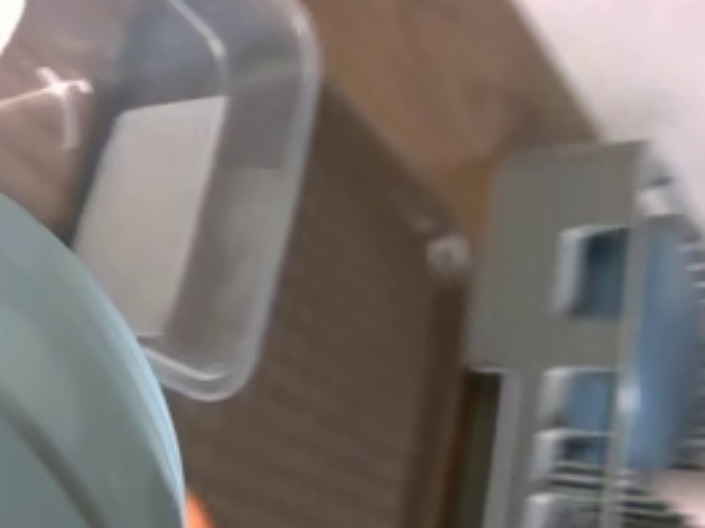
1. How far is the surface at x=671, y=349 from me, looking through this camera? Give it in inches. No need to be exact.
25
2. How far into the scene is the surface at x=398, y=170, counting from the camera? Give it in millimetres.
528
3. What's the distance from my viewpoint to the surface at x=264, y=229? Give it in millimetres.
271
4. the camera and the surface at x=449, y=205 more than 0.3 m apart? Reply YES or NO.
YES
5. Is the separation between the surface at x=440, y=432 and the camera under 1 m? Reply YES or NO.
YES
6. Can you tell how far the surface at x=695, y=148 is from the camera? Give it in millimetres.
870
